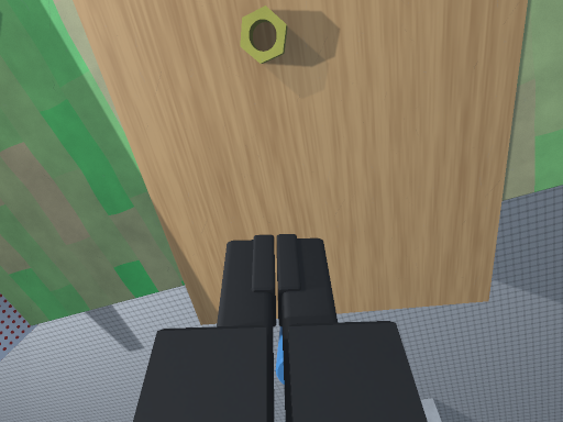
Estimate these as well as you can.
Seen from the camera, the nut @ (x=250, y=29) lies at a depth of 26 centimeters.
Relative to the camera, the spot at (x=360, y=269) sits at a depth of 39 centimeters.
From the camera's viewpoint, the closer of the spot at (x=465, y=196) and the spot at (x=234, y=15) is the spot at (x=234, y=15).
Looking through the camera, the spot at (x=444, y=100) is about 30 centimeters away.
